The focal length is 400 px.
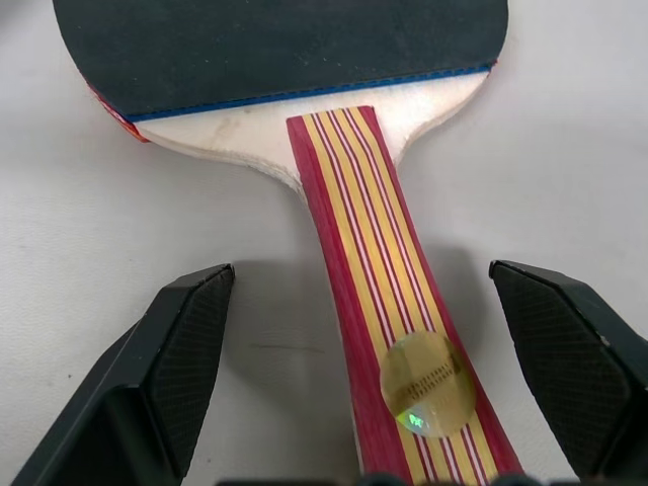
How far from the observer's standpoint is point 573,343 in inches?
2.75

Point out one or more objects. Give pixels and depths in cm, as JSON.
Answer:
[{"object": "flat table tennis paddle", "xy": [334, 203], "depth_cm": 9.6}]

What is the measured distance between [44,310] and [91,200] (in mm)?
33

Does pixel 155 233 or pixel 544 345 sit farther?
pixel 155 233

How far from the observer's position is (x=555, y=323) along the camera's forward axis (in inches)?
2.97

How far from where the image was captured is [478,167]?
5.28 inches

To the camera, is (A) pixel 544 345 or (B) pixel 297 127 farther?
(B) pixel 297 127

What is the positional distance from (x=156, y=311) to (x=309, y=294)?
0.152 feet

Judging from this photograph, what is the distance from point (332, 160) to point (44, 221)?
81 millimetres

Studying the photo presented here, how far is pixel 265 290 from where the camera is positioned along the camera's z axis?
0.108 meters

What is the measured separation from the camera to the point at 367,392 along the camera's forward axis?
0.265ft

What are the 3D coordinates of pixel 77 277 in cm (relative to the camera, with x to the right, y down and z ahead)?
(-6.3, 0.9, 10.4)

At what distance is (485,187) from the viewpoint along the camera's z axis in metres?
0.131

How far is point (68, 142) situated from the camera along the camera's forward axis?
0.396ft

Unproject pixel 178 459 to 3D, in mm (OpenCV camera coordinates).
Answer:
(-24, 36, 67)

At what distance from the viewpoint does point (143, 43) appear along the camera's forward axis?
0.119 meters

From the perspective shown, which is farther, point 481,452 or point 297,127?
point 297,127
